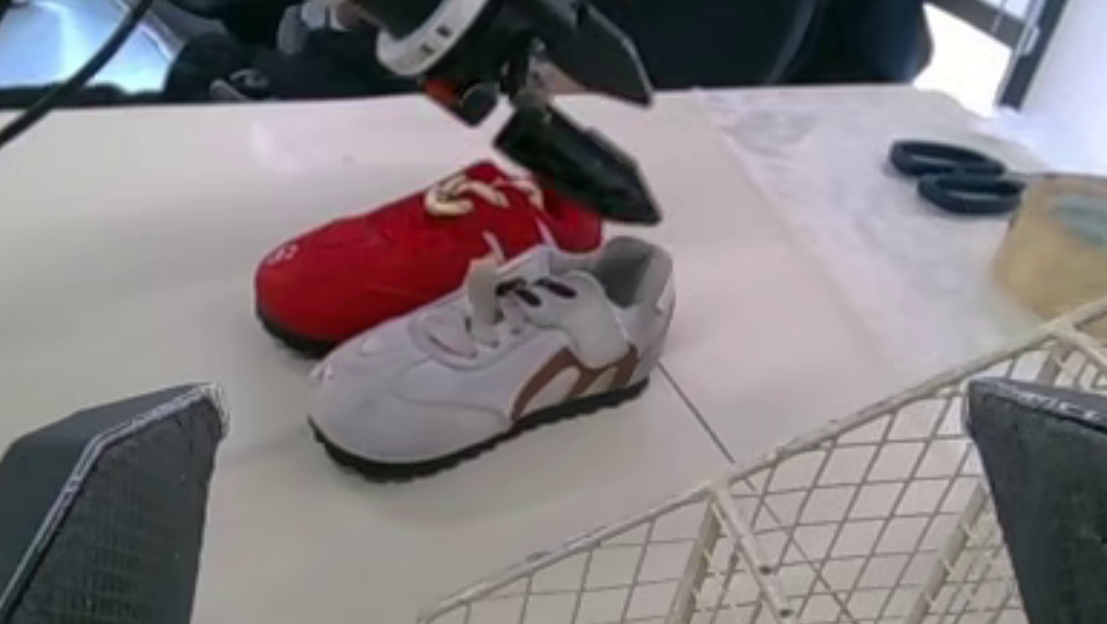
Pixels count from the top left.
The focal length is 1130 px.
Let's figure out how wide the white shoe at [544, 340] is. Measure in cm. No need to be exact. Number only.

6

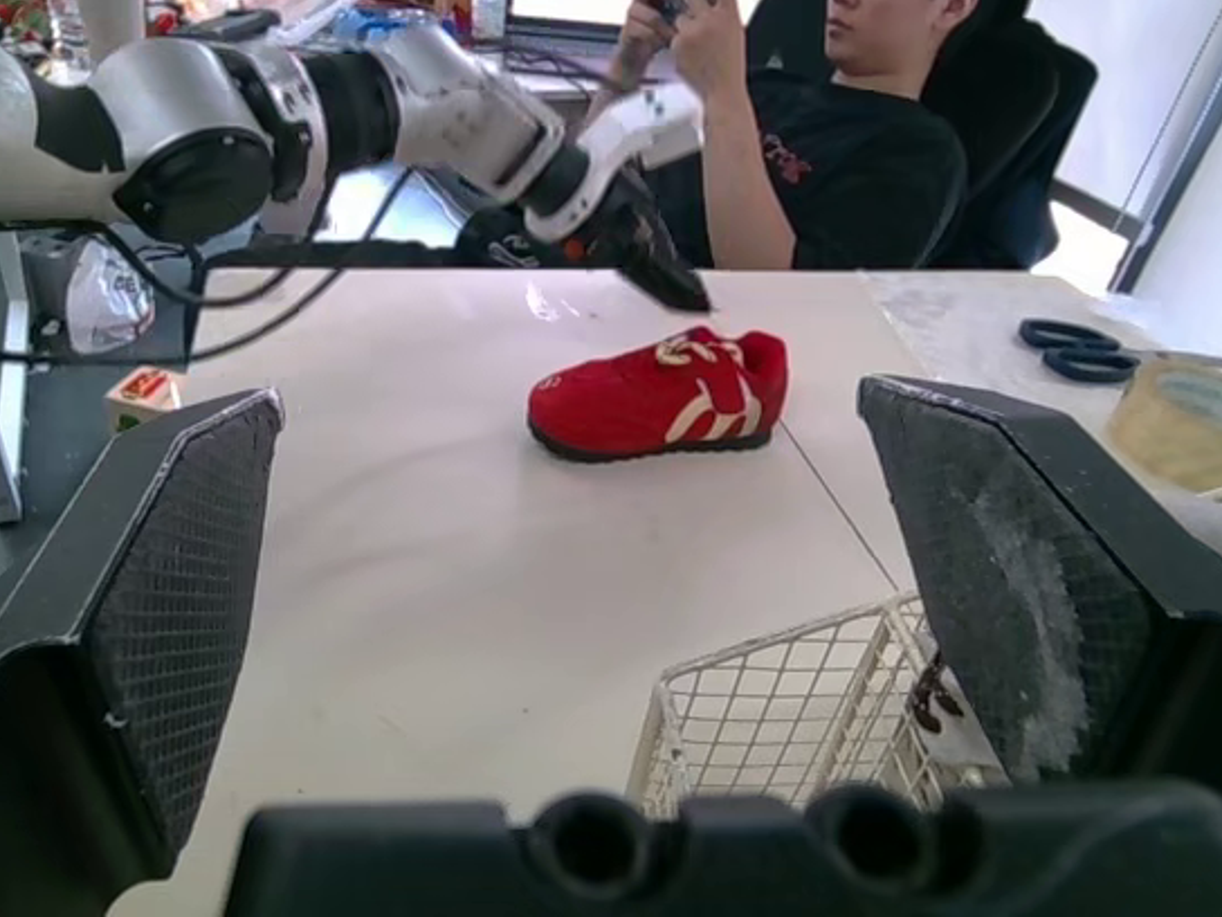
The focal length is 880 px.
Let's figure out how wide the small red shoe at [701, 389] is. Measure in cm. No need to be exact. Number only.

6

